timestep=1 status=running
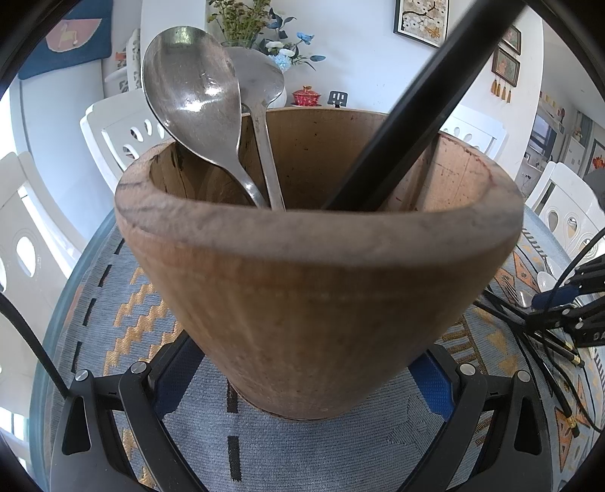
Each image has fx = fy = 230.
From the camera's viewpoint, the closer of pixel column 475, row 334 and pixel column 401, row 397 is pixel column 401, row 397.
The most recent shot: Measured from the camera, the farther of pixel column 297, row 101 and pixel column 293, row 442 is pixel column 297, row 101.
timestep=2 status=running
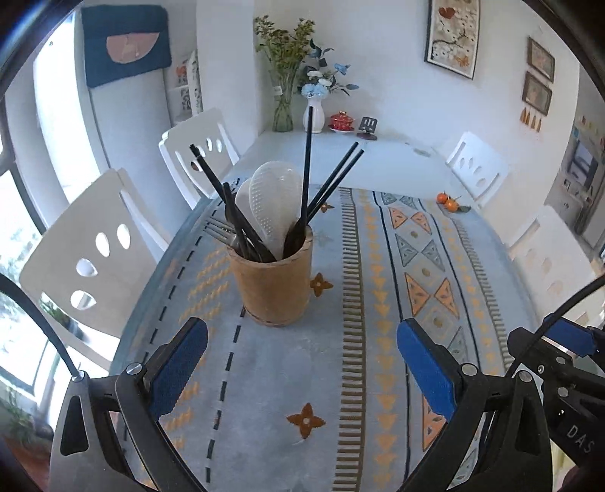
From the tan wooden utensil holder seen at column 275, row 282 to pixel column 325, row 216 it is 10.5 inches.
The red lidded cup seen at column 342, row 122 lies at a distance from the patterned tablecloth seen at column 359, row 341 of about 35.8 inches.
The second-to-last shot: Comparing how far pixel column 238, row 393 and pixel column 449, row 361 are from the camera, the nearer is pixel column 449, row 361.
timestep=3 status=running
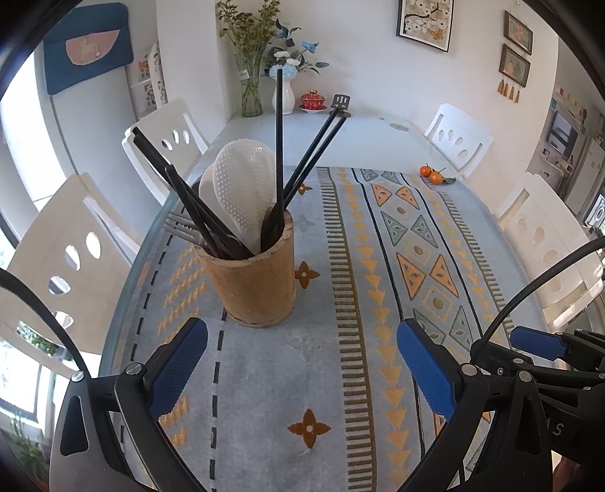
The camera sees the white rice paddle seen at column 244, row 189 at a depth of 7.7 inches.
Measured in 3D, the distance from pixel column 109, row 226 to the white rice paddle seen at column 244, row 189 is 16.5 inches.
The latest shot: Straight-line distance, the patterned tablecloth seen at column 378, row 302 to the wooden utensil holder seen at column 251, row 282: 7.1 inches.
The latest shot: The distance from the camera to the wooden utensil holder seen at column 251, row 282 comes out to 8.1 inches.
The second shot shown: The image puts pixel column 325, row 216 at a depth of 18.7 inches.
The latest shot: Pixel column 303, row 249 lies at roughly 14.0 inches from the camera.
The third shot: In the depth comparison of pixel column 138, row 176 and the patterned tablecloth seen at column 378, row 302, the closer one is the patterned tablecloth seen at column 378, row 302.
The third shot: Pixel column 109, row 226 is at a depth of 15.3 inches.
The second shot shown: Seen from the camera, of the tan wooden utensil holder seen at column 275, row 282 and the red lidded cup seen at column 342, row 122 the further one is the red lidded cup.
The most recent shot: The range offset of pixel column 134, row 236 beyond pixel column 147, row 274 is 5.2 inches.
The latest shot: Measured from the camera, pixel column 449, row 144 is 28.0 inches away.
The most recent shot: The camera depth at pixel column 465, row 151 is 24.6 inches.
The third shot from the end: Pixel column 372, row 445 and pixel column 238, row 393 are 3.1 inches apart.
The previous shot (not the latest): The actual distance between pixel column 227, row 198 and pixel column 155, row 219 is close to 17.5 inches.
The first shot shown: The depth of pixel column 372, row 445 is 3.5 inches.
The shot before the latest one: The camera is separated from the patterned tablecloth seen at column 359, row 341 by 11.5 inches.
